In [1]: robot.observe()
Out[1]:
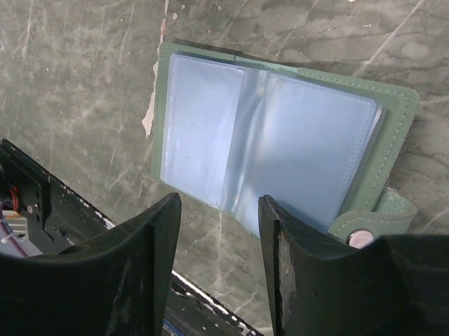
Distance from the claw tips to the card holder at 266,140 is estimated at 4.2cm.
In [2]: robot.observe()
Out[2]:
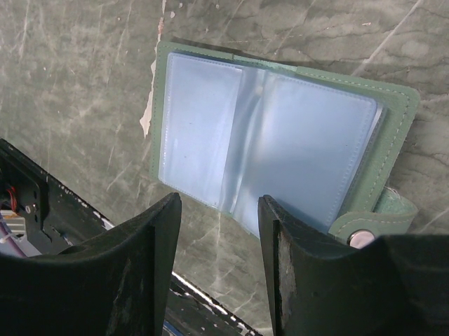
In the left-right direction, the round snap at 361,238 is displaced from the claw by 5.9cm to the right.
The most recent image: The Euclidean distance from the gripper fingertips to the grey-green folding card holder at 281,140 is 4.3cm.
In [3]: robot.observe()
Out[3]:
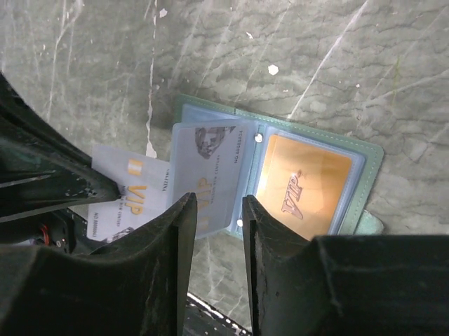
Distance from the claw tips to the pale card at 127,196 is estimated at 7.5cm.
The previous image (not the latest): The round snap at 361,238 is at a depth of 11.6cm.
